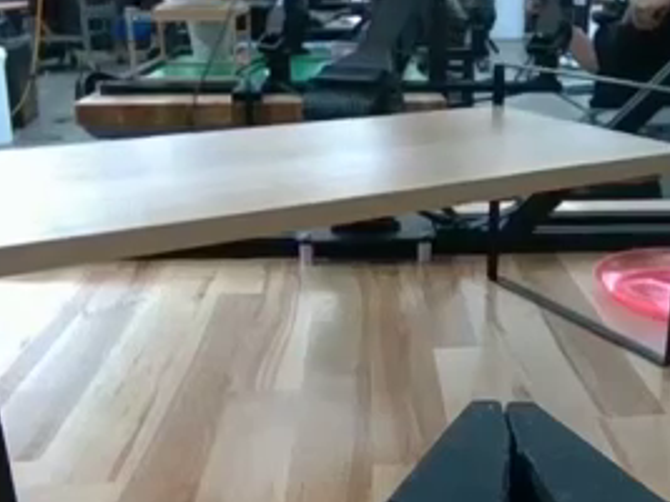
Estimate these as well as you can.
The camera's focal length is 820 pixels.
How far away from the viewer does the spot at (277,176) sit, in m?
Maybe 0.427 m.

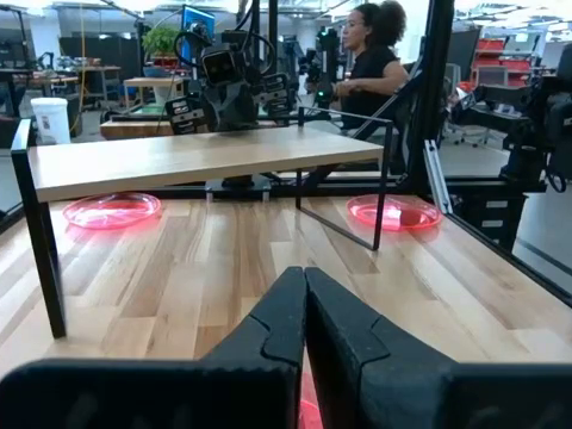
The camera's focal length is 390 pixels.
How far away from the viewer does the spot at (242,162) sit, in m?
Maybe 0.392 m.

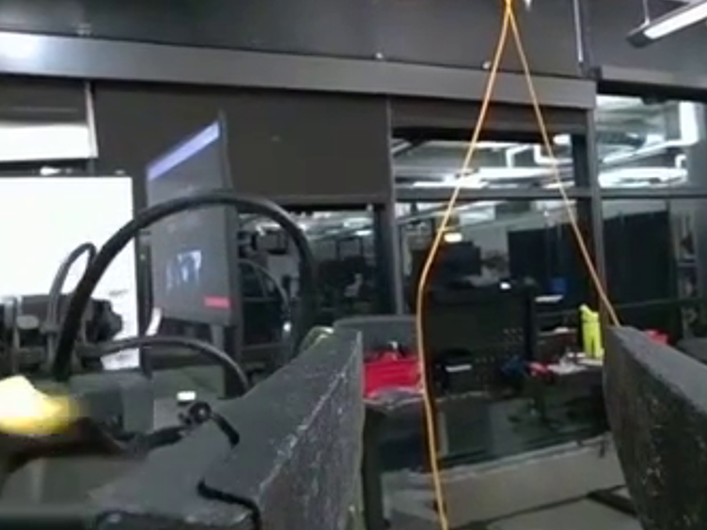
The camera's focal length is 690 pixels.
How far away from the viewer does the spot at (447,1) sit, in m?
Maybe 4.433 m.

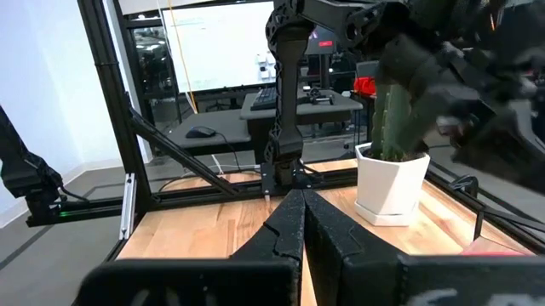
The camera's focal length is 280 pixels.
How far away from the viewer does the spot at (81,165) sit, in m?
Maybe 3.452 m.

